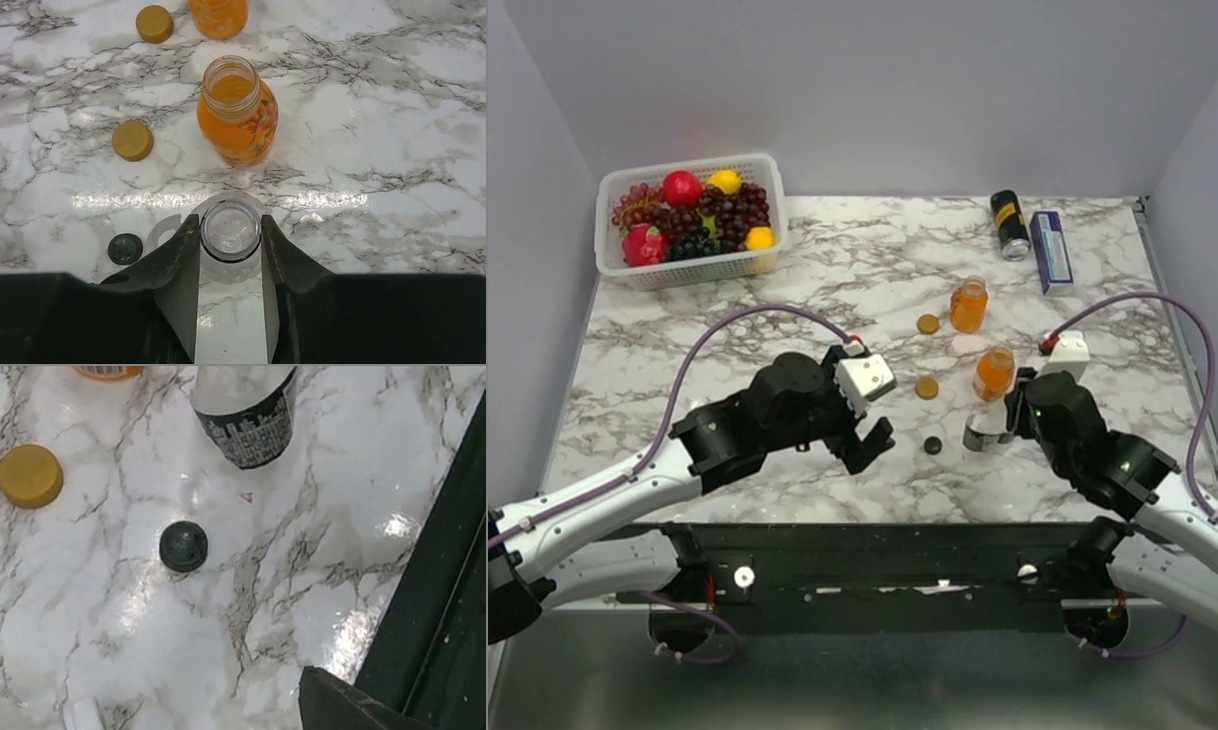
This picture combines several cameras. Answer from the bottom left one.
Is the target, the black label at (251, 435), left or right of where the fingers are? Right.
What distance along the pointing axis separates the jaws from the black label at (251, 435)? About 7.1 in.
